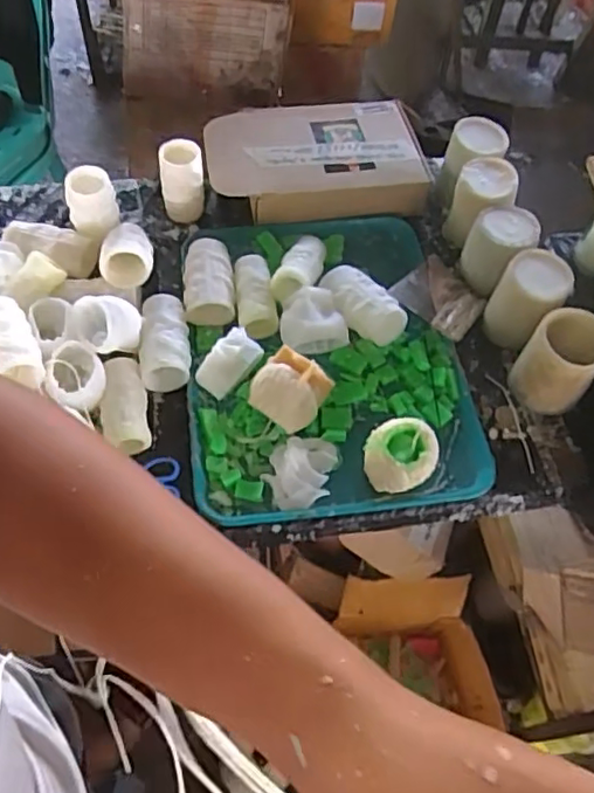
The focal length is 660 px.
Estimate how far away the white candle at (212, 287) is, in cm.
88.0
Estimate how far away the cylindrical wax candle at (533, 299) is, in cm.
84.7
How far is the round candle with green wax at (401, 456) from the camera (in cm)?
72.3
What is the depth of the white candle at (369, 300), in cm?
85.4
